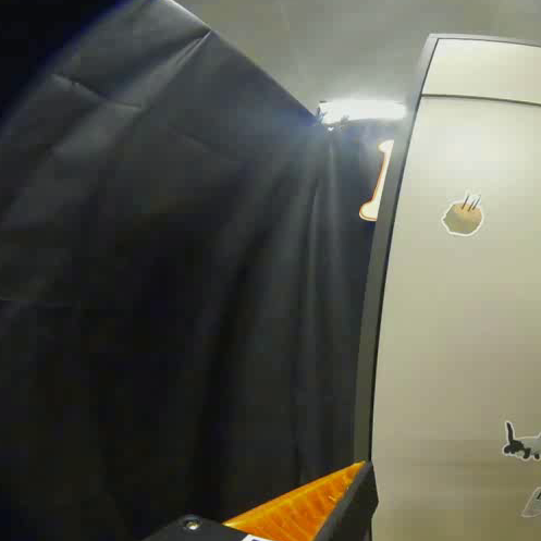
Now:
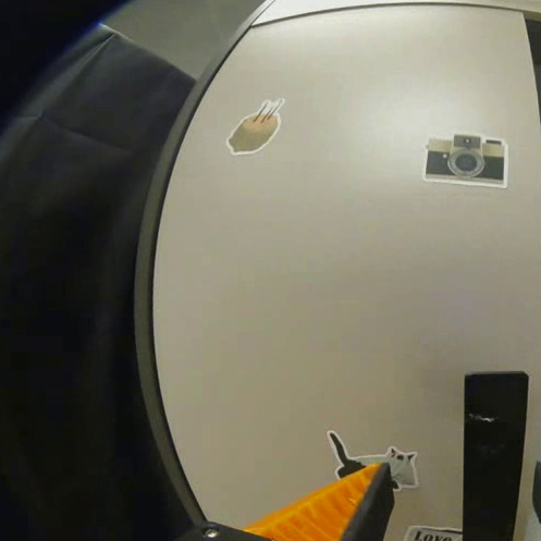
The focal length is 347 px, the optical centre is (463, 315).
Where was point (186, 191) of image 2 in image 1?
[407, 253]
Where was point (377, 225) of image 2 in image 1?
out of view
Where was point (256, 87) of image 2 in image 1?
[452, 174]
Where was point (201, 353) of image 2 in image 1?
[420, 370]
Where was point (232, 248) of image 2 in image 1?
[453, 303]
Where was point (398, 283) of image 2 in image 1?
out of view
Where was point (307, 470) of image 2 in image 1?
[482, 449]
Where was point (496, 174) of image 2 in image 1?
out of view
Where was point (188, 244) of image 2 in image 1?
[414, 294]
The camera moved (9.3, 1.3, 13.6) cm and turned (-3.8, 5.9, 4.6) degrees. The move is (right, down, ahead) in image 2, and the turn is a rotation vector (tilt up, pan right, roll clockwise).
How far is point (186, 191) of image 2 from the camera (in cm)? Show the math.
Same point in image 1: (407, 253)
Lens distortion: too large to triangulate
Depth by eye ≈ 16.0 cm
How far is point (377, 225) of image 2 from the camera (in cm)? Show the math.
Same point in image 1: out of view, so can't triangulate
Depth by eye ≈ 17.7 cm
